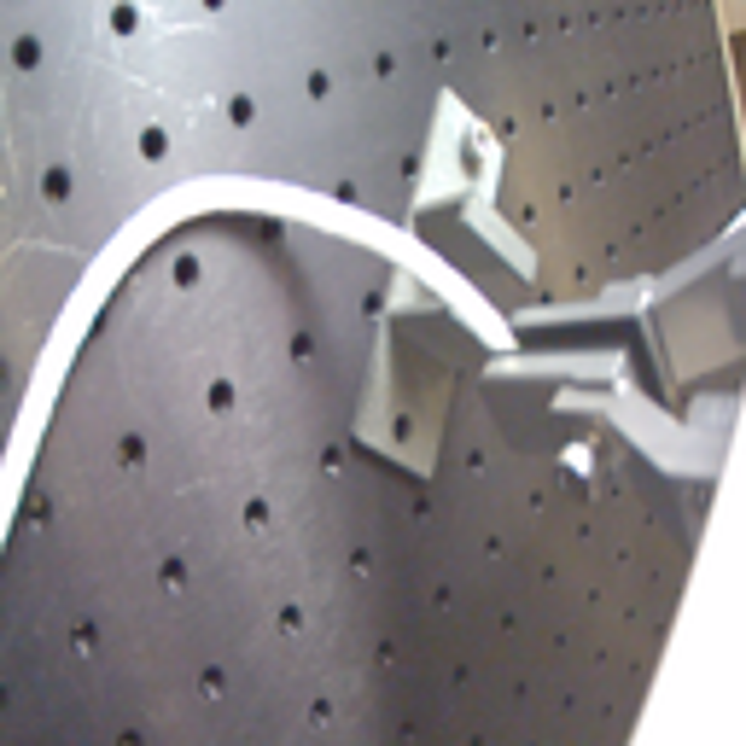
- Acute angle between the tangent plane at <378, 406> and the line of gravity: 88°
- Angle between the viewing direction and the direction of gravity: 36°
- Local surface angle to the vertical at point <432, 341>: 1°
